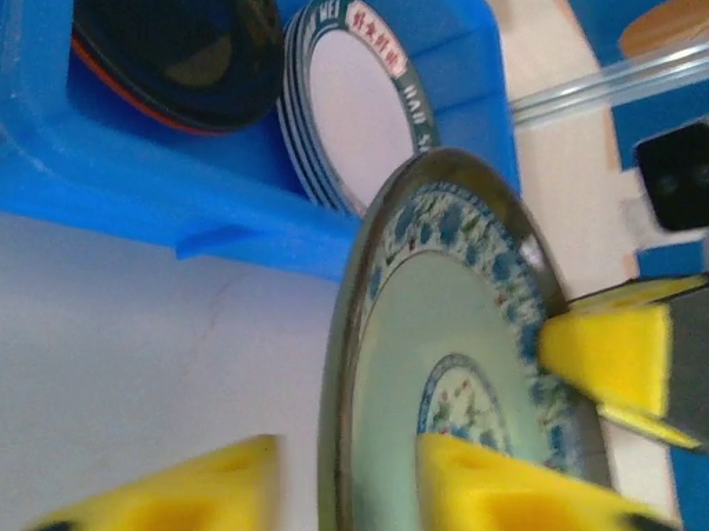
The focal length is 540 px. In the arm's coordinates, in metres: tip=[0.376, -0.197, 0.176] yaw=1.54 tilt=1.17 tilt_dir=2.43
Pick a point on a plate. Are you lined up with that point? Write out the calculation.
Plate: at (451, 288)
Going straight down, the gripper lands at: (349, 461)
Gap right in the picture ≈ 0.048 m
Gap up in the picture ≈ 0.042 m
Picture right, in the arm's axes = (cos(yaw), sin(yaw)) = (cos(1.54), sin(1.54)) = (0.031, 1.000)
Picture up, in the arm's axes = (-sin(yaw), cos(yaw)) = (-1.000, 0.031)
Move = gap right * picture right + gap up * picture up = 0.048 * (0.031, 1.000) + 0.042 * (-1.000, 0.031) = (-0.041, 0.049) m
New position = tip + move = (0.376, -0.197) + (-0.041, 0.049) = (0.335, -0.148) m
Length of the move = sqrt((-0.041)^2 + 0.049^2) = 0.064 m
Lined up (within 0.02 m)? 0.064 >= 0.02, so no
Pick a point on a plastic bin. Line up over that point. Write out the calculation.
Plastic bin: at (43, 144)
Going straight down, the gripper lands at: (349, 461)
Gap right in the picture ≈ -0.034 m
Gap up in the picture ≈ 0.069 m
Picture right, in the arm's axes = (cos(yaw), sin(yaw)) = (cos(1.54), sin(1.54)) = (0.031, 1.000)
Picture up, in the arm's axes = (-sin(yaw), cos(yaw)) = (-1.000, 0.031)
Move = gap right * picture right + gap up * picture up = -0.034 * (0.031, 1.000) + 0.069 * (-1.000, 0.031) = (-0.070, -0.032) m
New position = tip + move = (0.376, -0.197) + (-0.070, -0.032) = (0.306, -0.229) m
Length of the move = sqrt((-0.070)^2 + (-0.032)^2) = 0.077 m
Lined up before moving (within 0.02 m)? 0.077 >= 0.02, so no
